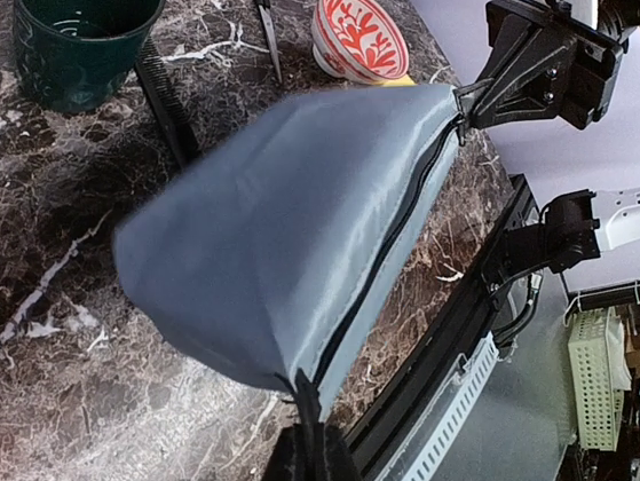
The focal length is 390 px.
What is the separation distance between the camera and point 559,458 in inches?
22.48

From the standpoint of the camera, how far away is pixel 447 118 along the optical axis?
19.9 cm

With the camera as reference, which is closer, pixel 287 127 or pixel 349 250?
pixel 349 250

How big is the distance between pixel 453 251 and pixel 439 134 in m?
0.279

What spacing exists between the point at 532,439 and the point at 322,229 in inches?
23.69

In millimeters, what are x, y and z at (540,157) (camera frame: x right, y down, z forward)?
(400, -147, 623)

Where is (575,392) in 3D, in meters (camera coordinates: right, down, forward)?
(0.519, 0.307, 0.642)

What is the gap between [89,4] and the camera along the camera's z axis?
0.201 m

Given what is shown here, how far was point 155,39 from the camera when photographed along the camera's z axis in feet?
0.862

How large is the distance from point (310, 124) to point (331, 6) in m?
0.259

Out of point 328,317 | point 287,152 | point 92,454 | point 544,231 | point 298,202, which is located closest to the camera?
point 328,317

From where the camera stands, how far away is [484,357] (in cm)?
44.5

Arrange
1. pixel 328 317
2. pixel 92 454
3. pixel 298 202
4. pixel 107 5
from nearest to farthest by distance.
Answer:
pixel 328 317 → pixel 298 202 → pixel 92 454 → pixel 107 5

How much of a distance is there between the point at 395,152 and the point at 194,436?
0.209m

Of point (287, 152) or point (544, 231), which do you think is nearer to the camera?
point (287, 152)

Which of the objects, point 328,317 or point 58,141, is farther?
point 58,141

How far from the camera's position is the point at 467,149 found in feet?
1.740

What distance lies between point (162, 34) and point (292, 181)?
22.2cm

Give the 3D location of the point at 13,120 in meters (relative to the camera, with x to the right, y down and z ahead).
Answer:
(-0.194, -0.075, 0.188)

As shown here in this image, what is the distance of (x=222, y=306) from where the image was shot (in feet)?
0.364

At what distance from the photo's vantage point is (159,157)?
25.0cm

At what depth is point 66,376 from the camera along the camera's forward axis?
18.5 cm

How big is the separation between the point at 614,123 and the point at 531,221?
23.0cm
